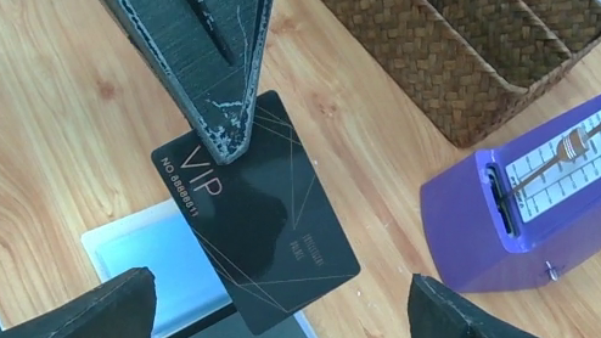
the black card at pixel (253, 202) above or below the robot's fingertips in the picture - above
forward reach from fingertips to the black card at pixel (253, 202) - 5.4 cm
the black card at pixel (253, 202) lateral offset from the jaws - 1.2 cm left
